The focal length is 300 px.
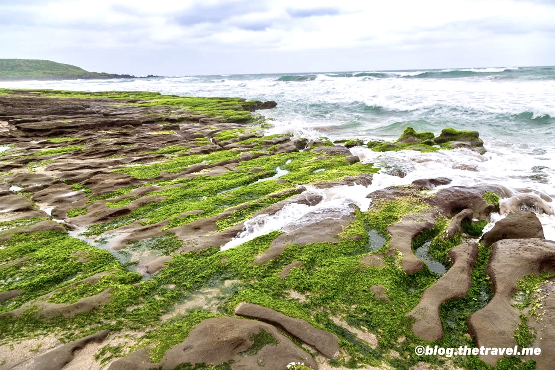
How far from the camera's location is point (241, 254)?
6184 millimetres

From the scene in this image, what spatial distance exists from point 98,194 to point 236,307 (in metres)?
6.90

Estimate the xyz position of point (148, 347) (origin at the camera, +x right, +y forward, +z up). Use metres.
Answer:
(-1.70, 3.95, -2.13)

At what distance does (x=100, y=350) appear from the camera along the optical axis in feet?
13.2

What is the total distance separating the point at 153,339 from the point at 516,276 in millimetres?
5802

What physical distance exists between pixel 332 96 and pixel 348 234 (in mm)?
39744

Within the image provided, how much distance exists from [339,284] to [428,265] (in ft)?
6.66

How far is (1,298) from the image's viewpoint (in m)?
4.93

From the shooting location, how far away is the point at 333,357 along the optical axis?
395 centimetres

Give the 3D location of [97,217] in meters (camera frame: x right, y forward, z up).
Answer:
(-4.73, 7.94, -0.84)

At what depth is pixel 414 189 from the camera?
30.1 feet

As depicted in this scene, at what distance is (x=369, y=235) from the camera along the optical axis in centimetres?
701

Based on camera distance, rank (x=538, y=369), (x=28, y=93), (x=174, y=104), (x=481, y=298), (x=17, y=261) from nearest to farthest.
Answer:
(x=538, y=369), (x=481, y=298), (x=17, y=261), (x=174, y=104), (x=28, y=93)

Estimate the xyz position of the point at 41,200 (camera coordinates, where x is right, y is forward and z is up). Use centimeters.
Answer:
(-699, 890, -45)

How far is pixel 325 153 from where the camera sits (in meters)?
14.1

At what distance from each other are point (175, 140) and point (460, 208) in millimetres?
14102

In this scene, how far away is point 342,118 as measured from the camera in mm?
28297

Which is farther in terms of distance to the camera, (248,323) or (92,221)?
(92,221)

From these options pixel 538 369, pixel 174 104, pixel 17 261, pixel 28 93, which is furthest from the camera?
pixel 28 93

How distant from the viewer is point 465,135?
15.8 metres

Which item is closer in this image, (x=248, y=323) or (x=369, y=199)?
(x=248, y=323)

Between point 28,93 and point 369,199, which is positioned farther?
point 28,93

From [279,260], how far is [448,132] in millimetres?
14518
